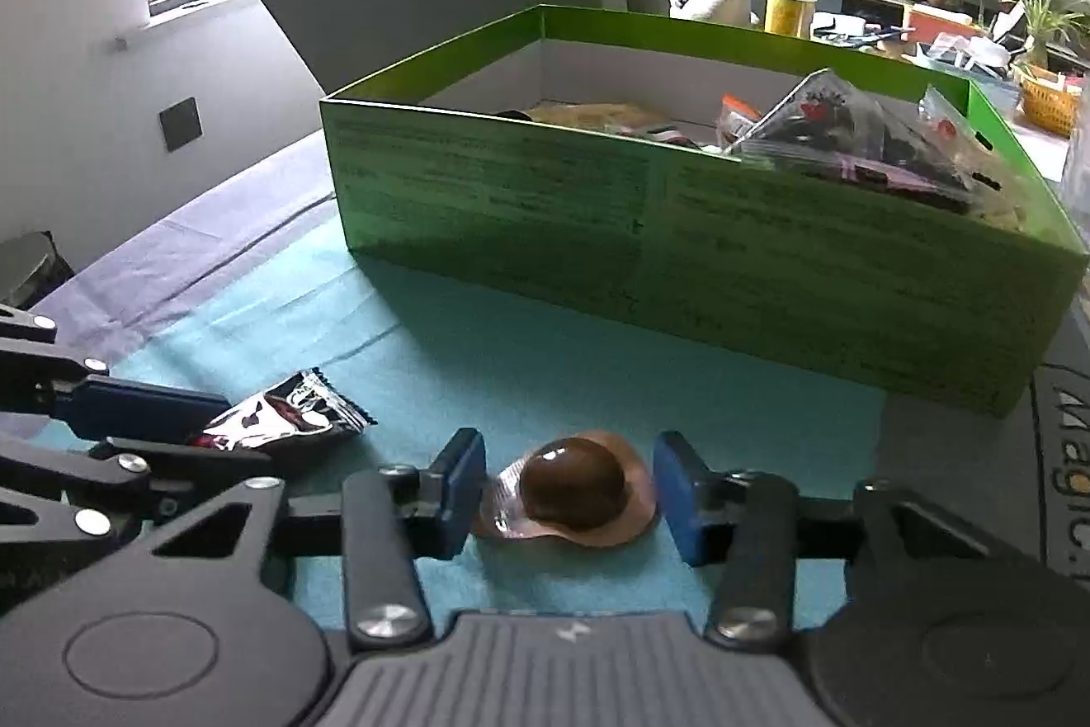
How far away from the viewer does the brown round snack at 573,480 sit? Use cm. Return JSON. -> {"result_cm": 14.8}
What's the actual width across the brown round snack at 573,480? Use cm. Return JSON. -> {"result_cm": 2.7}
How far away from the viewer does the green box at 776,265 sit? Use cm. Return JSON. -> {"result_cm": 18.2}
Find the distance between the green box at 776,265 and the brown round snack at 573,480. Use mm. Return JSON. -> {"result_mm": 90}
